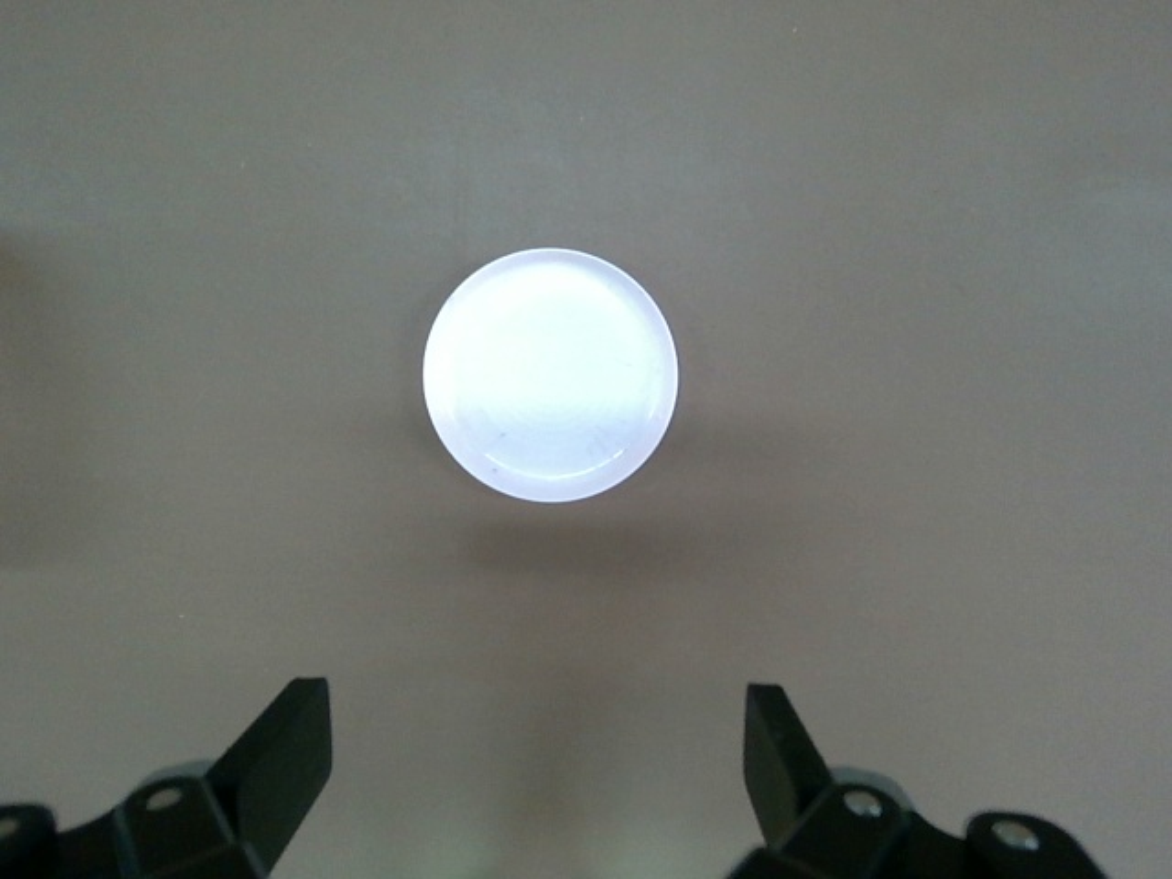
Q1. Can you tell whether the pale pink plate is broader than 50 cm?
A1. no

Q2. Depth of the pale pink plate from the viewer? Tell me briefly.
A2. Estimated at 51.8 cm.

